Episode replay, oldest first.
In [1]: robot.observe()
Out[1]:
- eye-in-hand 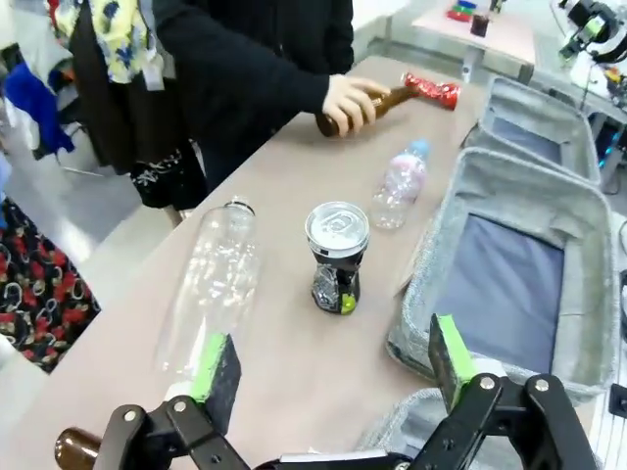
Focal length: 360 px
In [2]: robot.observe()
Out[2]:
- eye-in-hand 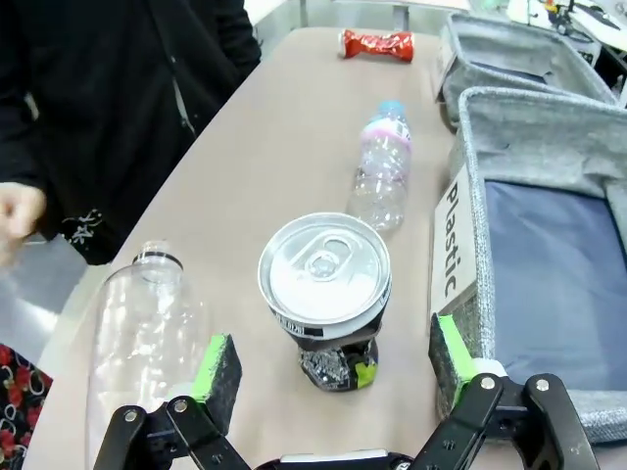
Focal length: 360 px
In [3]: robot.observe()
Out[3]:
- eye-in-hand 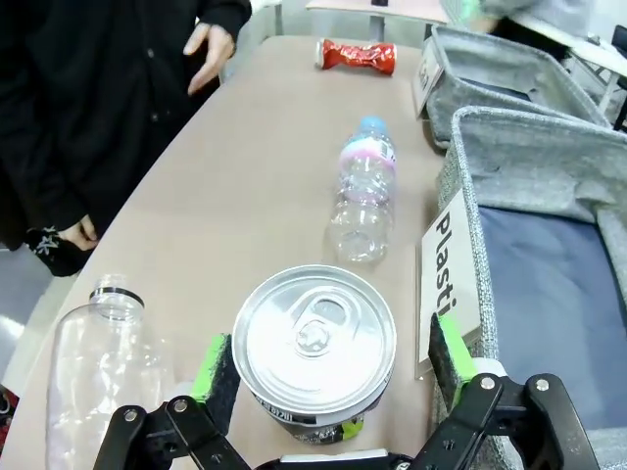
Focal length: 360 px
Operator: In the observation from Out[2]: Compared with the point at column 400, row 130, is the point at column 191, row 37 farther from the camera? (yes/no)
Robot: Yes.
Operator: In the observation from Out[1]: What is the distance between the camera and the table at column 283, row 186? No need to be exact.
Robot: Maybe 515 mm.
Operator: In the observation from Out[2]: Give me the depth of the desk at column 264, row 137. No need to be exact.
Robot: The camera is 420 mm from the desk at column 264, row 137.
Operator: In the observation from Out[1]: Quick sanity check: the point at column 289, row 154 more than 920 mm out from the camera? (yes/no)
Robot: No.
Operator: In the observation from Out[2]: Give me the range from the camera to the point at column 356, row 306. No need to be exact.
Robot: 133 mm or so.
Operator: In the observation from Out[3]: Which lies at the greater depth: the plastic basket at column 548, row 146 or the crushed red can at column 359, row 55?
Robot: I'd go with the crushed red can.
